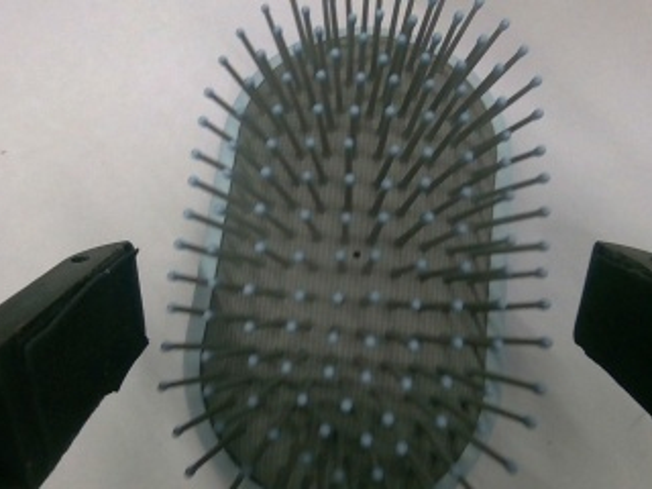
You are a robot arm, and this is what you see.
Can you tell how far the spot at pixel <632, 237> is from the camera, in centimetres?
11.7 centimetres

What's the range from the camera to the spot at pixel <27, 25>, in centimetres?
12.9 centimetres

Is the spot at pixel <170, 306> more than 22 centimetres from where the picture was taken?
no

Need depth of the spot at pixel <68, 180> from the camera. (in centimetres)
12.2 centimetres

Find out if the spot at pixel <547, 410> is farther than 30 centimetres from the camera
no

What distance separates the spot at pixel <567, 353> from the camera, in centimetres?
11.2 centimetres

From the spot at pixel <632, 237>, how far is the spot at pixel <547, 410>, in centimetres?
5.1 centimetres

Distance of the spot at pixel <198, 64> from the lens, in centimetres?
12.7 centimetres

